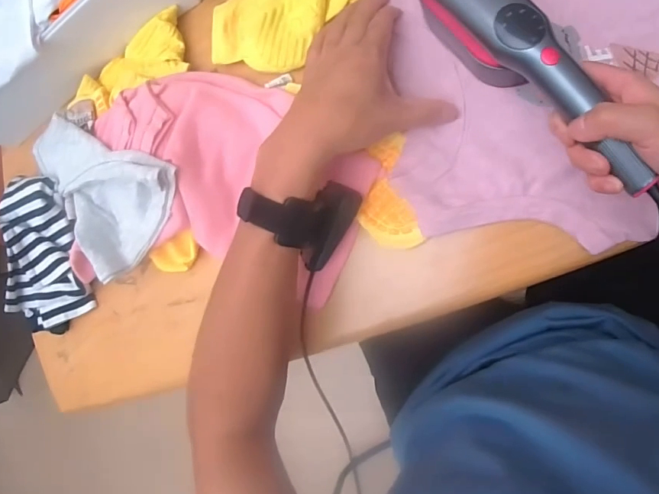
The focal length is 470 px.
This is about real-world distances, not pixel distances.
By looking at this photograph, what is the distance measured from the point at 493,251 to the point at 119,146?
372 mm

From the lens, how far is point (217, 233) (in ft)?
1.40

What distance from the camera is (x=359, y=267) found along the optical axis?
0.40 metres

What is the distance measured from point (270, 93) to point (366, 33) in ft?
0.34

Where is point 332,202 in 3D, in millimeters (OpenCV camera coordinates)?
(2, -34, 357)

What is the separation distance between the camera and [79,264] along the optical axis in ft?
1.54

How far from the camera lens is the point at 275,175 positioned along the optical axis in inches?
12.93

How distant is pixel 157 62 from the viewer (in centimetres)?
44.9

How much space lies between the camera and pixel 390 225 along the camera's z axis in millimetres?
393

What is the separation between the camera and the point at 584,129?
0.26 meters

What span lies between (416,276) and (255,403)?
0.17 m

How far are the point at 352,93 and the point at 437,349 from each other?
0.35m

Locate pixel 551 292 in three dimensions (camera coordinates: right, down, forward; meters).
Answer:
(0.316, 0.068, 0.622)

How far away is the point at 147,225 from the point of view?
43.9 centimetres

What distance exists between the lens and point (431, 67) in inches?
14.81

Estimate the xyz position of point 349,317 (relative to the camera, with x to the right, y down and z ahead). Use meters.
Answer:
(0.016, 0.061, 0.407)
